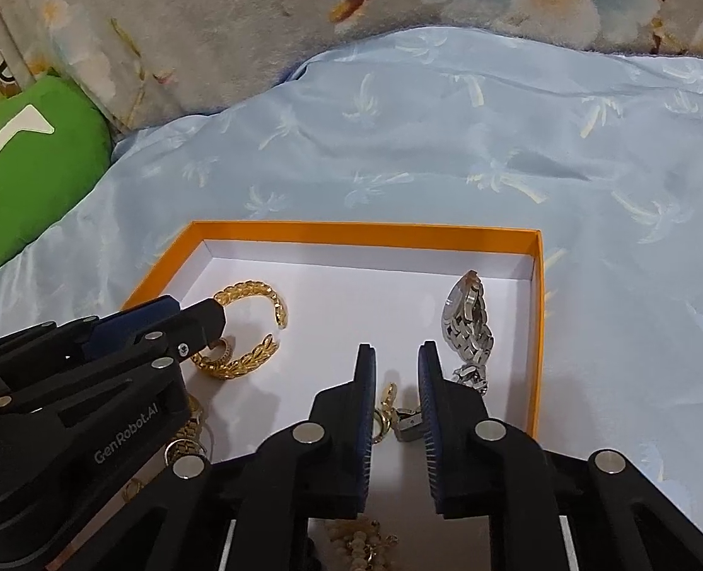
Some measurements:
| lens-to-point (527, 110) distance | 22.9 centimetres. |
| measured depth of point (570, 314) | 15.5 centimetres. |
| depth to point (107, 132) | 48.3 centimetres. |
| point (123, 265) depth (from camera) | 28.0 centimetres. |
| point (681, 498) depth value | 8.6 centimetres. |
